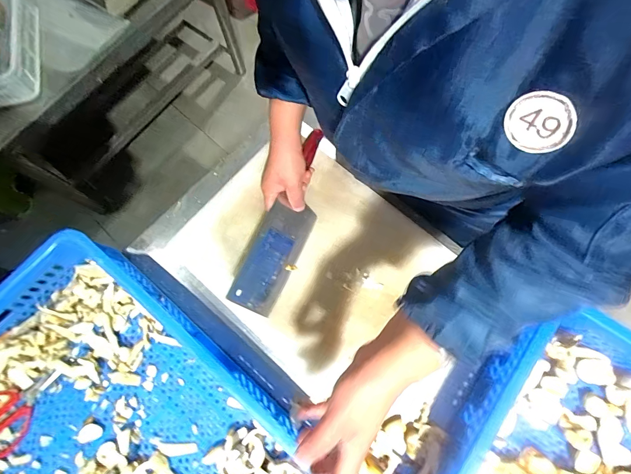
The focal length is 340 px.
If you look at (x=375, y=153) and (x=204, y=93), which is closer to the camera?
(x=375, y=153)

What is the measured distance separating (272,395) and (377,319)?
0.679 feet

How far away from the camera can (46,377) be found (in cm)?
53.1

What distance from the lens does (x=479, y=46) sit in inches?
6.36

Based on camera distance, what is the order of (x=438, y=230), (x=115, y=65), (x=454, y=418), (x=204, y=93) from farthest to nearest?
1. (x=204, y=93)
2. (x=115, y=65)
3. (x=438, y=230)
4. (x=454, y=418)

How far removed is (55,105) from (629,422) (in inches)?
59.54

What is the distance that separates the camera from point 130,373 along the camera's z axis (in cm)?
53.3

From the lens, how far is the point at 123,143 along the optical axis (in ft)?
4.366

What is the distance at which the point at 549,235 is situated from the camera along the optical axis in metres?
0.274

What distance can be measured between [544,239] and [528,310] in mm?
60

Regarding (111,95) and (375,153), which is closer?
(375,153)

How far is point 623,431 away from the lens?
47.8 centimetres

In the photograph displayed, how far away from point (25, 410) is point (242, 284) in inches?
15.48

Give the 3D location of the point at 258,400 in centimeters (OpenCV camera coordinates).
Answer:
(-8.9, 25.4, 52.4)

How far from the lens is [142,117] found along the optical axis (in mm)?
1384

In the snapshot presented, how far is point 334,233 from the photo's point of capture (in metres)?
0.587

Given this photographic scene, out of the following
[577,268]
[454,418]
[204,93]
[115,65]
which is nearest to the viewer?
[577,268]

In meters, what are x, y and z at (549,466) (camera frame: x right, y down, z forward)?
(0.324, 0.316, 0.467)

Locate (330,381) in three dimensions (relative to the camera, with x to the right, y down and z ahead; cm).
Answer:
(2.4, 22.3, 52.1)

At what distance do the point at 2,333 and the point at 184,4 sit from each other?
1.201 meters

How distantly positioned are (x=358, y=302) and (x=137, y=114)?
1255 mm

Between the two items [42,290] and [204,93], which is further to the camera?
[204,93]

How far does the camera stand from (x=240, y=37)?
4.810ft
